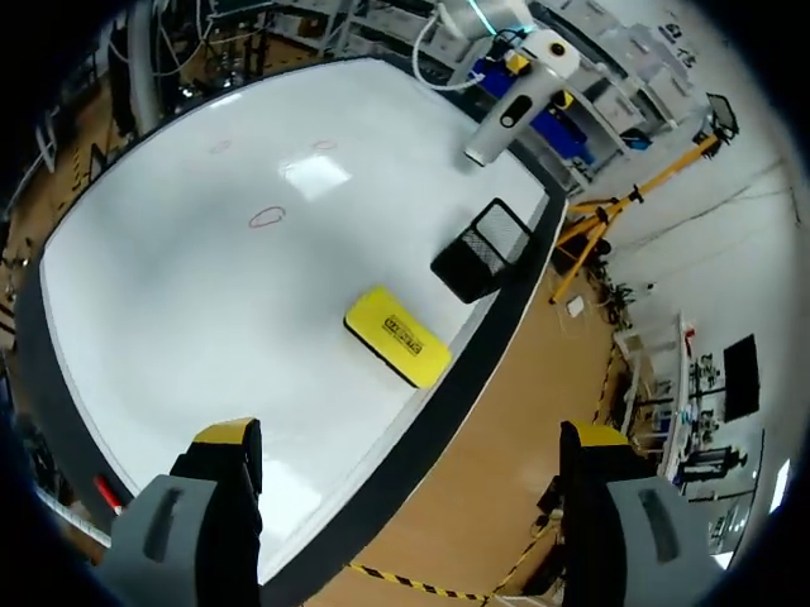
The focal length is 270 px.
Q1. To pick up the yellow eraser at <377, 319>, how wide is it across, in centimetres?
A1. 5.1

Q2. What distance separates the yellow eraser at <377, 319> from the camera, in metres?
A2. 0.252

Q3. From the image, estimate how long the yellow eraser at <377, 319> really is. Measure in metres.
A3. 0.107

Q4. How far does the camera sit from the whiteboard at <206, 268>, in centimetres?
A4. 21.7

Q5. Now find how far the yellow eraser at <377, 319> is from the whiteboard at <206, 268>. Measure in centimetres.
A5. 19.3

